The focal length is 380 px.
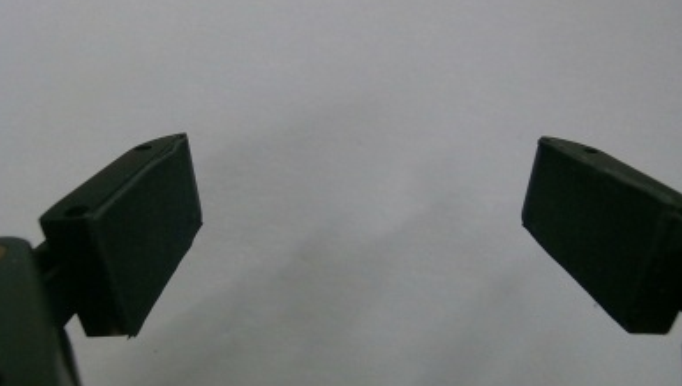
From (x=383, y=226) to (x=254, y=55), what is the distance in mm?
106

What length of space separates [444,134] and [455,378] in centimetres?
9.4

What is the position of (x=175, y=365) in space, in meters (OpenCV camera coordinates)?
(-0.050, 0.052, 0.115)

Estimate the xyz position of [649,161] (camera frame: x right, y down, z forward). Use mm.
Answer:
(130, -13, 160)

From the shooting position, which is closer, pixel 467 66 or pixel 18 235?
pixel 18 235

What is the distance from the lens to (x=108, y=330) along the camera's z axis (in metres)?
0.07

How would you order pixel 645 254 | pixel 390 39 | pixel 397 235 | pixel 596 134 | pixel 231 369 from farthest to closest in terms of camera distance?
1. pixel 390 39
2. pixel 596 134
3. pixel 397 235
4. pixel 231 369
5. pixel 645 254

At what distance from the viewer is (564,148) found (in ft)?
0.27

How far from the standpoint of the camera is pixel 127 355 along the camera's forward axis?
0.379 ft

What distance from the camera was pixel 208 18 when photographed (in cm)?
19.6

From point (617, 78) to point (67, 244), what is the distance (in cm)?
22.6

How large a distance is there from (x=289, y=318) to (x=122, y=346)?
0.169 ft

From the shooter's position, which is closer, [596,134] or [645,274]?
[645,274]

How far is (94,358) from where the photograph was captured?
0.11 metres

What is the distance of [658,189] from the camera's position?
0.211ft

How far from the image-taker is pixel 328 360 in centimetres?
11.7

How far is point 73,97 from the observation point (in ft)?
0.54

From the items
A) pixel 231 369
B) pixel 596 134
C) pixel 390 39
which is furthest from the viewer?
pixel 390 39

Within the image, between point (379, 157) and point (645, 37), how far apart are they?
166 millimetres

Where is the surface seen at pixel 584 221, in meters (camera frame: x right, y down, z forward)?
(0.049, 0.006, 0.077)

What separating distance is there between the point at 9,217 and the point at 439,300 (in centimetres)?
15.5

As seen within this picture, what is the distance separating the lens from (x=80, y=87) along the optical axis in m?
0.17

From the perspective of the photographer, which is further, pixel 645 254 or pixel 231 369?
pixel 231 369
